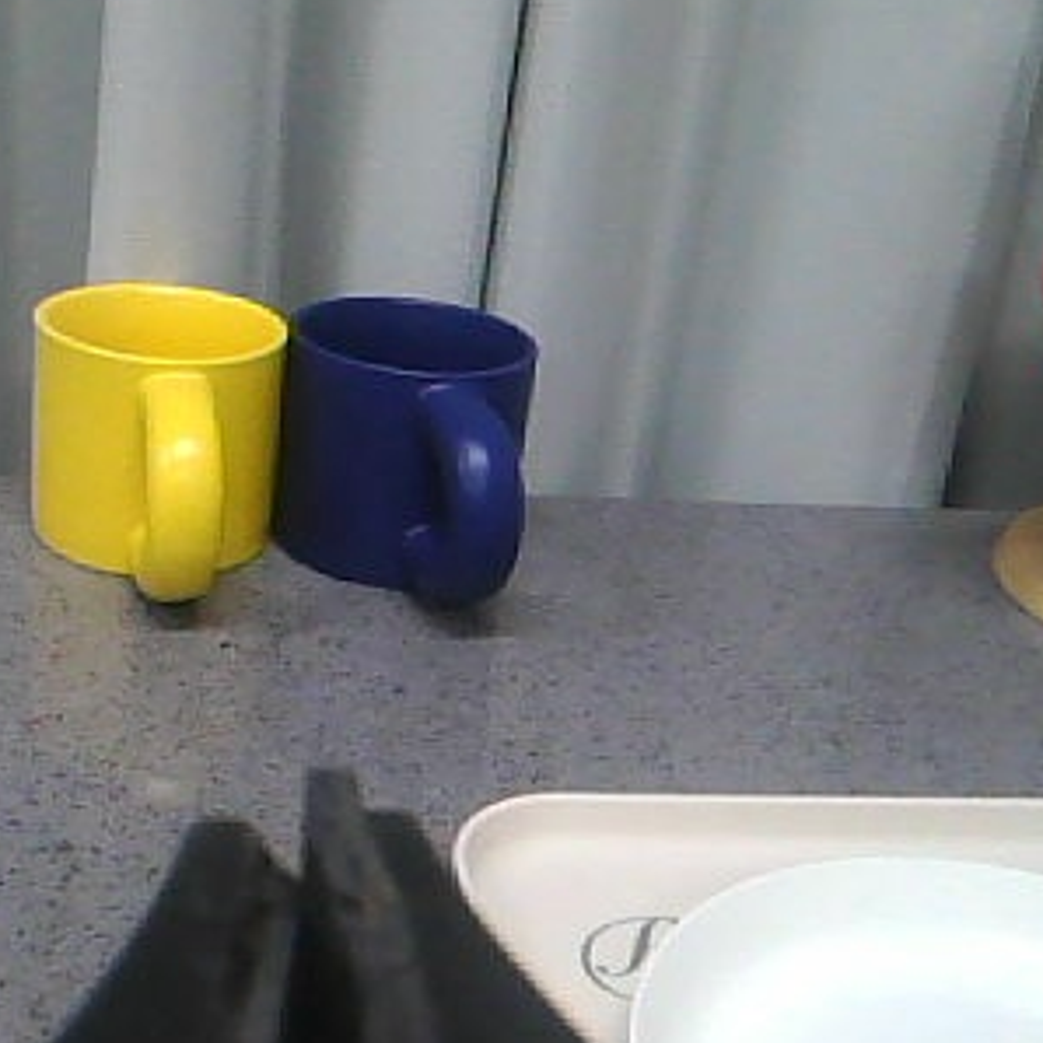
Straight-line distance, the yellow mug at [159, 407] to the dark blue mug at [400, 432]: 8.3 centimetres.
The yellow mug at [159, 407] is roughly 8.5 centimetres across.
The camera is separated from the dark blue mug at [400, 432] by 57.8 centimetres.
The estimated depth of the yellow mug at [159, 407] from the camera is 55.5 centimetres.
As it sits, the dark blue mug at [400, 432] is 8.0 centimetres tall.
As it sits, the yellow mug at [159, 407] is 8.0 centimetres tall.
